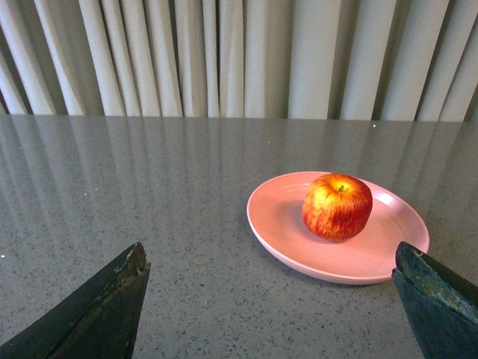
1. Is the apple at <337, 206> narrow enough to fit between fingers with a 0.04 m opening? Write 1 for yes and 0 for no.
0
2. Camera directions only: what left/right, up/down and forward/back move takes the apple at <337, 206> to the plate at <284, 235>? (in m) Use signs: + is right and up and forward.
[-0.045, -0.036, +0.046]
